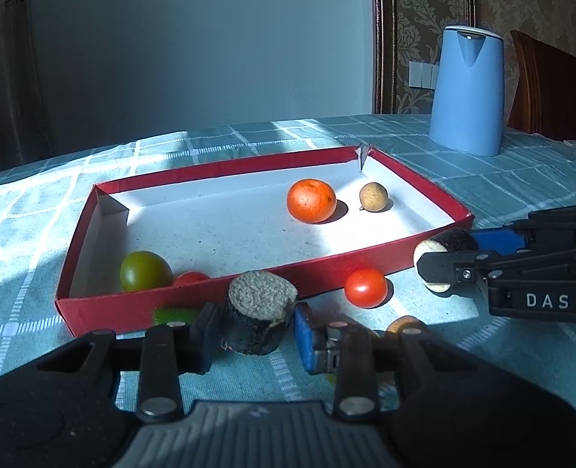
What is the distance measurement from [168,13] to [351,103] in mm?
715

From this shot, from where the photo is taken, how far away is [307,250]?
271mm

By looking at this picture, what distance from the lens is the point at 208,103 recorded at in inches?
42.87

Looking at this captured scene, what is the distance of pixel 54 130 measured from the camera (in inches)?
40.38

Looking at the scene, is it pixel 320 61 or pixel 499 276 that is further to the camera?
pixel 320 61

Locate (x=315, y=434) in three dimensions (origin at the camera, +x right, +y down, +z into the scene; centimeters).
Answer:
(0.6, 3.6, 5.4)

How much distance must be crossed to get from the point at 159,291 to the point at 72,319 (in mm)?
60

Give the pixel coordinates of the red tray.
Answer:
(195, 300)

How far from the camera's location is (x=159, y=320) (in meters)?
0.16

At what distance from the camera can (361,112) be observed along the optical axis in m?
1.16

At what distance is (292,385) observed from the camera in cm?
16.4

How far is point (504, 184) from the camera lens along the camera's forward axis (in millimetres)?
406

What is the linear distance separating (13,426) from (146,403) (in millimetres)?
29

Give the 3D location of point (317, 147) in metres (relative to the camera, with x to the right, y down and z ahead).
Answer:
(0.047, -0.133, 0.505)

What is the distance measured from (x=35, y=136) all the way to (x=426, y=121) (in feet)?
4.32

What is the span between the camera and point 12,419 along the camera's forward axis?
42 mm

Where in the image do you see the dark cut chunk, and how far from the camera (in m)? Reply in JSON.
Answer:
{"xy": [260, 317], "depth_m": 0.138}

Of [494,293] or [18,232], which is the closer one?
[494,293]

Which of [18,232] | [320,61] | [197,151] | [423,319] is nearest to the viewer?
[423,319]
